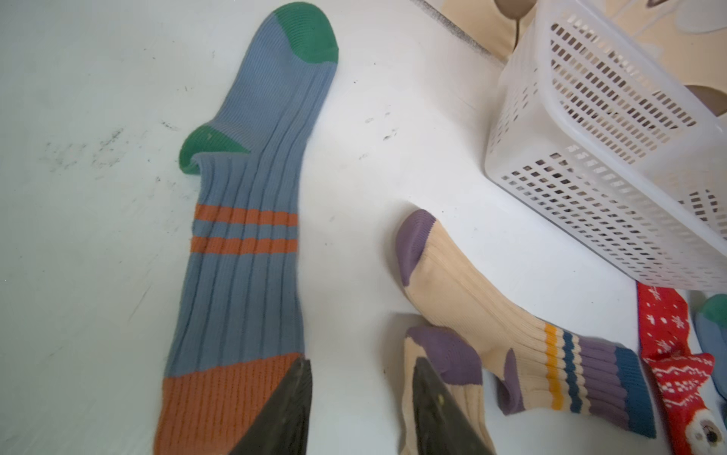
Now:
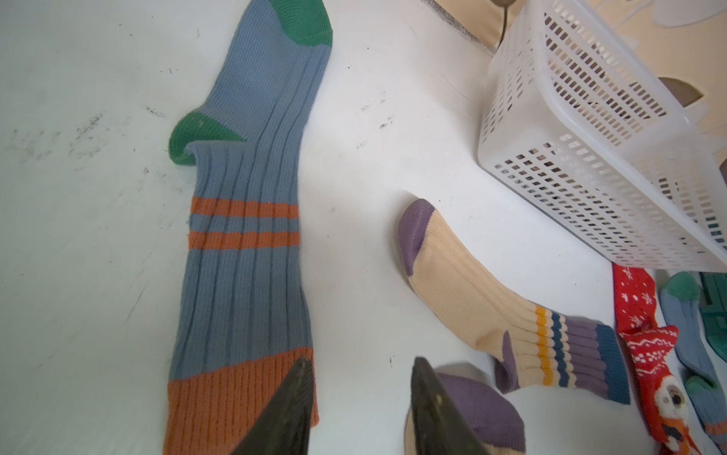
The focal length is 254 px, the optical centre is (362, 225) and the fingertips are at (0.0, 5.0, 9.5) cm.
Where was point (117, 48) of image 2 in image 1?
[140, 69]
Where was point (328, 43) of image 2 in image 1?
[334, 60]
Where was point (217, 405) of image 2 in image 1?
[208, 403]
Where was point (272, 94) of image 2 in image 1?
[277, 109]
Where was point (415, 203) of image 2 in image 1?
[415, 213]
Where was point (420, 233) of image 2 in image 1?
[419, 243]
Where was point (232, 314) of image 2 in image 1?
[227, 316]
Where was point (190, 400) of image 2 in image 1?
[182, 397]
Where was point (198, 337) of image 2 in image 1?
[194, 337]
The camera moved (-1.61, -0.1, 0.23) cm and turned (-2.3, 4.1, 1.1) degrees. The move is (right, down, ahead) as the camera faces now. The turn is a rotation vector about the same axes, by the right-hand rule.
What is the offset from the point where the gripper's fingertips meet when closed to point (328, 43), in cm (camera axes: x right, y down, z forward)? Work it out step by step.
Same point in image 1: (334, 60)
Lens distortion: small
Without the rotation = (334, 60) rotated by (2.3, -4.1, -1.1) degrees = (311, 44)
Shift in x = 311 − 328 = -17 px
Pixels from centre = 311 − 362 = -51 px
Depth = (focal length × move right − pixels from centre × move ahead) ÷ shift = (254 × (-1.61) − (-51) × 0.23) ÷ (-17) = (-408.94 − (-11.73)) ÷ (-17) = -397.21 ÷ (-17) = 23.4 cm
Right of the camera ≈ -3.1 cm
Down from the camera ≈ -15.7 cm
From the fingertips = (right, down, depth) − fingertips = (-3.1, -15.7, 23.4) − (0.0, 5.0, 9.5) = (-3.1, -20.7, 13.9) cm
Between the fingers? no
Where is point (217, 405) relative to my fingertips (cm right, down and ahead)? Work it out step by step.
Same point in image 1: (208, 403)
Lens distortion: small
Without the rotation = (208, 403) rotated by (2.3, -4.1, -1.1) degrees = (190, 399)
Shift in x = 190 − 217 = -27 px
Pixels from centre = 190 − 362 = -172 px
Depth = (focal length × move right − pixels from centre × move ahead) ÷ shift = (254 × (-1.61) − (-172) × 0.23) ÷ (-27) = (-408.94 − (-39.56)) ÷ (-27) = -369.38 ÷ (-27) = 13.7 cm
Right of the camera ≈ -7.8 cm
Down from the camera ≈ 9.1 cm
From the fingertips = (right, down, depth) − fingertips = (-7.8, 9.1, 13.7) − (0.0, 5.0, 9.5) = (-7.8, 4.1, 4.2) cm
Between the fingers? no
